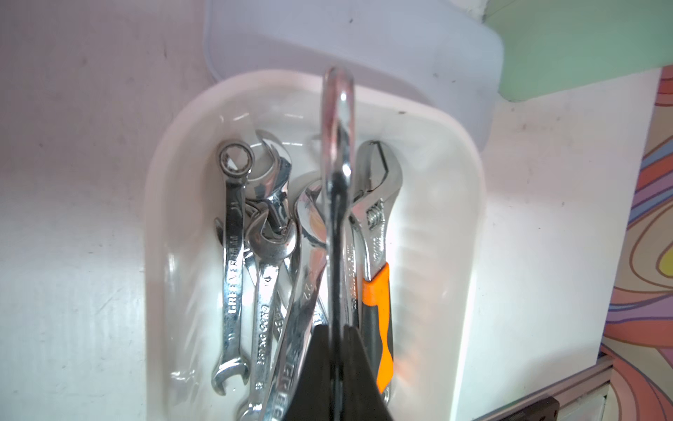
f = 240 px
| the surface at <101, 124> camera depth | 4.6 inches |
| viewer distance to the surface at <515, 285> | 10.7 inches |
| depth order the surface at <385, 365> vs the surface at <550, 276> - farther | The surface at <550, 276> |
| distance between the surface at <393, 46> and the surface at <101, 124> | 6.4 inches |
